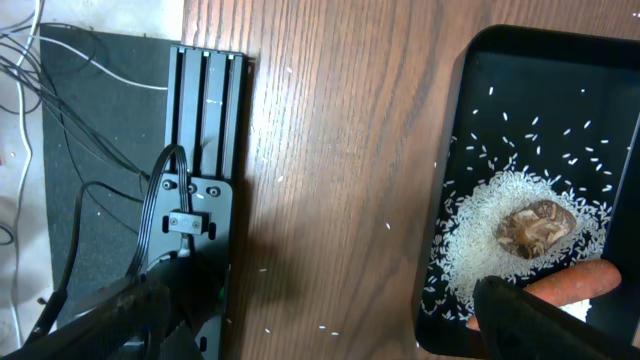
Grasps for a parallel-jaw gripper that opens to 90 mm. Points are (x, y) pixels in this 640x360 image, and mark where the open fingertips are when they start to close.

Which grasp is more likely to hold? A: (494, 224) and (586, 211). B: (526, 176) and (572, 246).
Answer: B

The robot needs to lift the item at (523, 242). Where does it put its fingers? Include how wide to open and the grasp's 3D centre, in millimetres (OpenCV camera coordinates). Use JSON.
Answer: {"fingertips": [[510, 267], [553, 183]], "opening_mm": 85, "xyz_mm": [188, 41, 290]}

